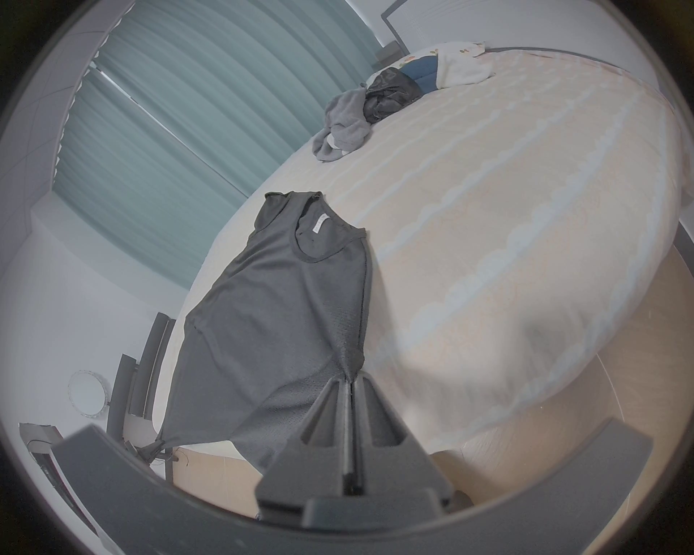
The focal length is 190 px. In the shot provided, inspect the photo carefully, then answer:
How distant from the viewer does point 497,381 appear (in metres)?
0.08

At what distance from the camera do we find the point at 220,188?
1.38 metres

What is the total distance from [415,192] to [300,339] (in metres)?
0.19

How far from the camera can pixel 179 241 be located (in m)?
1.61

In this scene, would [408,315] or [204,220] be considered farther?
[204,220]

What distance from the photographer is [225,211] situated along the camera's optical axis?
1539 mm

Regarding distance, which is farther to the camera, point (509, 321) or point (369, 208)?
point (369, 208)

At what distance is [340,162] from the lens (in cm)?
37.8

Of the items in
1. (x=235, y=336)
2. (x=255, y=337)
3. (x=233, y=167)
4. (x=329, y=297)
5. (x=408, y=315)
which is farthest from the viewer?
(x=233, y=167)

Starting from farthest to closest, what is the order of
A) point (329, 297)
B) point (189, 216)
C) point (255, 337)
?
1. point (189, 216)
2. point (255, 337)
3. point (329, 297)

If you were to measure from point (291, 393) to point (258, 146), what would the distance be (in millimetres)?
1728

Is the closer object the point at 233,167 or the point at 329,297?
the point at 329,297

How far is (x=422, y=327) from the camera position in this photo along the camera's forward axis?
4.59 inches

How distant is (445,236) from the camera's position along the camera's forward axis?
139mm

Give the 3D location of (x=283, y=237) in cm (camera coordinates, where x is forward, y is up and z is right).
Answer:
(30.0, 6.7, -10.4)

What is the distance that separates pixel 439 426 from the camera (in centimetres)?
8.6

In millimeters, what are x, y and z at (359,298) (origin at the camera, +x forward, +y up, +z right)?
(143, -16, 10)

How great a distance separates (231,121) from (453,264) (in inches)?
70.52

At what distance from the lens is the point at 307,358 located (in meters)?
0.15

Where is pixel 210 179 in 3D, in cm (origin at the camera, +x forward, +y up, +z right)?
(130.2, 86.7, -119.7)

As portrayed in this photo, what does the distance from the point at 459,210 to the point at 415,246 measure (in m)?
0.05

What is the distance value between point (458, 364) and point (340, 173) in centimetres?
35.7

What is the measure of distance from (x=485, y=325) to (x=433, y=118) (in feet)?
1.17
